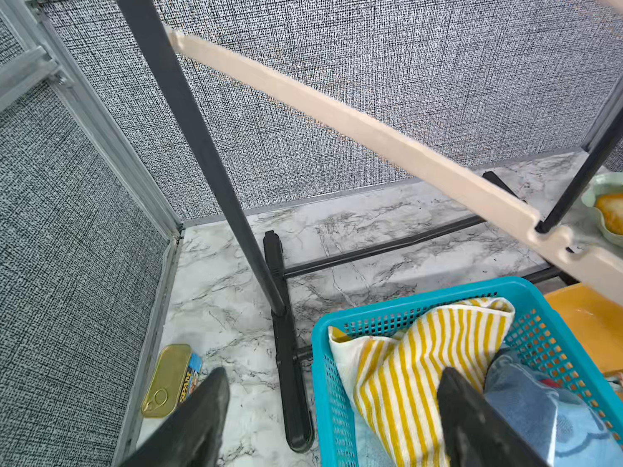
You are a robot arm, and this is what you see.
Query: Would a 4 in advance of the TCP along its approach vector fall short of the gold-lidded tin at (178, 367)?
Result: Yes.
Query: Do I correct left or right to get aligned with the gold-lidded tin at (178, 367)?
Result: left
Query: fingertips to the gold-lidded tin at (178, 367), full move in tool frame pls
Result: 9.1 in left, then 11.6 in down, then 9.0 in forward.
